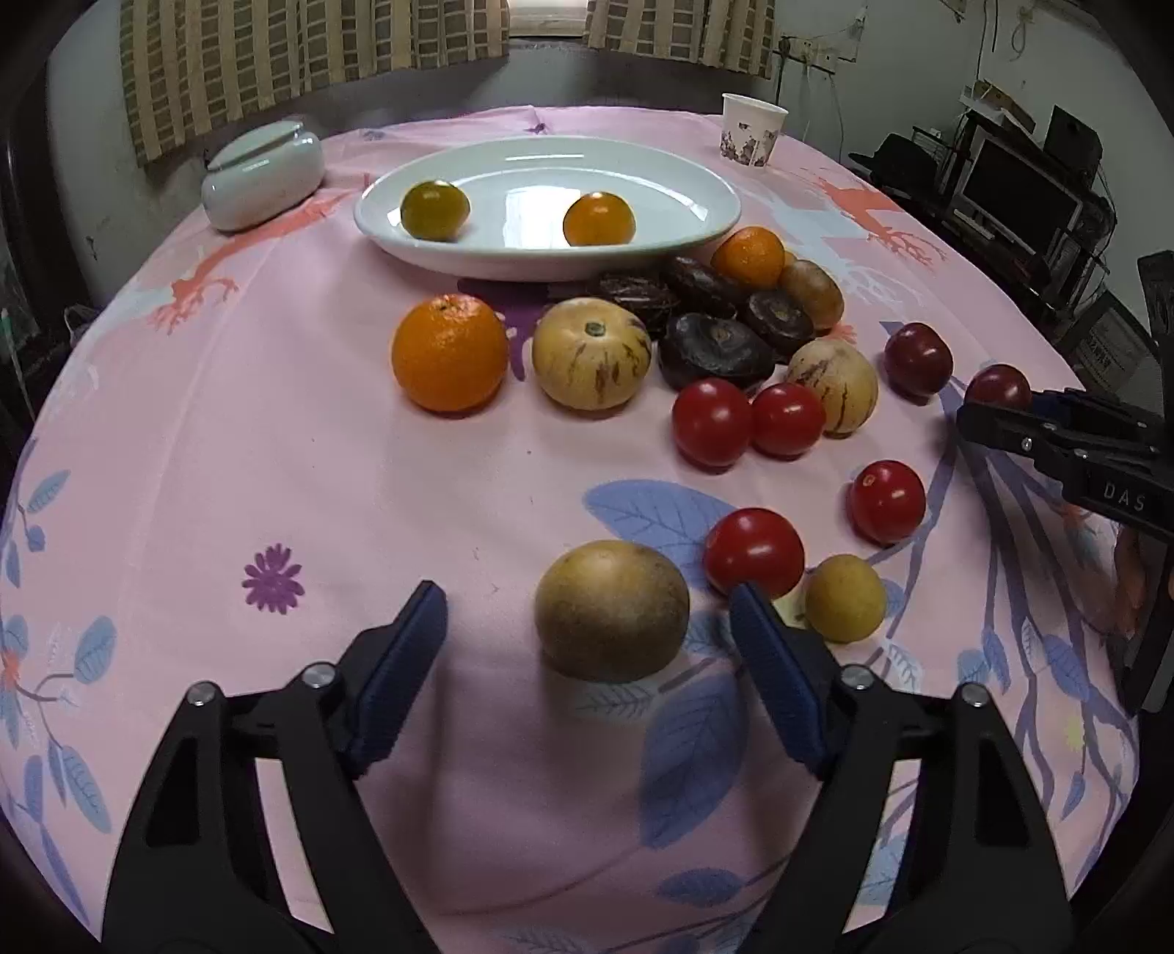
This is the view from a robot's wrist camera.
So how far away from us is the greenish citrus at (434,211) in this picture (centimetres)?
22.4
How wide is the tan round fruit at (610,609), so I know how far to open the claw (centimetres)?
4.0
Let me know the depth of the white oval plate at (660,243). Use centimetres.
19.2
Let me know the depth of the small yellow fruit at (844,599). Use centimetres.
11.4
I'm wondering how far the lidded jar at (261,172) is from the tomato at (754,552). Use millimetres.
478
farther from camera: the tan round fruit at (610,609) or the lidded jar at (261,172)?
lidded jar
